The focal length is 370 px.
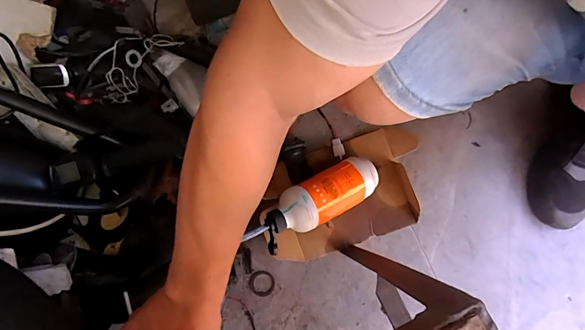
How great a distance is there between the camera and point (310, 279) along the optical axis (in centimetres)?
56.2

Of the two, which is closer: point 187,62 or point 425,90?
point 425,90

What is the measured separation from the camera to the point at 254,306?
0.553 meters

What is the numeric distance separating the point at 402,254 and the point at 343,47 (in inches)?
17.26

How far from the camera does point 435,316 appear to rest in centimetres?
21.2

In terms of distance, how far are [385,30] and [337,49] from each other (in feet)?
0.095

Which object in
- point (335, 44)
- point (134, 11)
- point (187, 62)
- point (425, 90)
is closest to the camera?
point (335, 44)

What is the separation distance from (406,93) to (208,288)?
0.270 m

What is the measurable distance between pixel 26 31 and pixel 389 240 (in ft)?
2.033

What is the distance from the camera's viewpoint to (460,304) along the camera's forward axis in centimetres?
20.5

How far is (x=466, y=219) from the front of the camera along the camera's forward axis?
0.584 meters

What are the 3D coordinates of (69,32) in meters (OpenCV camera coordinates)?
(-0.376, -0.224, 0.618)

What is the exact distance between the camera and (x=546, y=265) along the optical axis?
0.571 m

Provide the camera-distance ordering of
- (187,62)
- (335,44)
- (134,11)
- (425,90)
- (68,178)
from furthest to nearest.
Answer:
(134,11), (187,62), (68,178), (425,90), (335,44)

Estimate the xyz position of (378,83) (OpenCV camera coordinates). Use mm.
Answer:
(61, -58, 262)

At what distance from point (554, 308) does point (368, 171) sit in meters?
0.355

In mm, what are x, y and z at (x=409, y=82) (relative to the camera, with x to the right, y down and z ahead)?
(83, -58, 258)

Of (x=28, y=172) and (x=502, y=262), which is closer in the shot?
(x=28, y=172)

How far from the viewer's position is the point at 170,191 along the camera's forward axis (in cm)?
49.2

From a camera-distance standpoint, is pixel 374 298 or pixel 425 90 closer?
pixel 425 90

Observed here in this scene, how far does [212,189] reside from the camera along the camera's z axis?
30.5cm

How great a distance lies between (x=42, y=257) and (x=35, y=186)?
0.103m

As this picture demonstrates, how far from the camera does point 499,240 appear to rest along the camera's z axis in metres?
0.576
